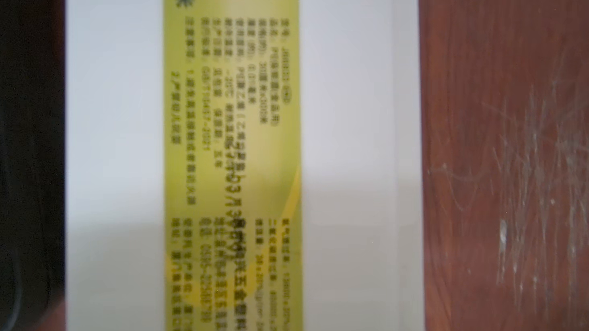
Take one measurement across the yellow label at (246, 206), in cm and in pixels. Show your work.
Physical size ≈ 3.1 cm
Opposite edges: (166, 208), (300, 206)
Apparent size = √((300 - 166)² + (208 - 206)²) = 134 px
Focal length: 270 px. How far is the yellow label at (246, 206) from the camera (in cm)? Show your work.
Distance = focal length · physical size / apparent size = 270 · 3.1 / 134 = 6.2 cm
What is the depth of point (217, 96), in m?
0.06
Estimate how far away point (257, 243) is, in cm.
6.4
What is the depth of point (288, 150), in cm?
6.4
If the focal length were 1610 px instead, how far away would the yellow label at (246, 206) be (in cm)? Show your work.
Distance = focal length · physical size / apparent size = 1610 · 3.1 / 134 = 37.2 cm
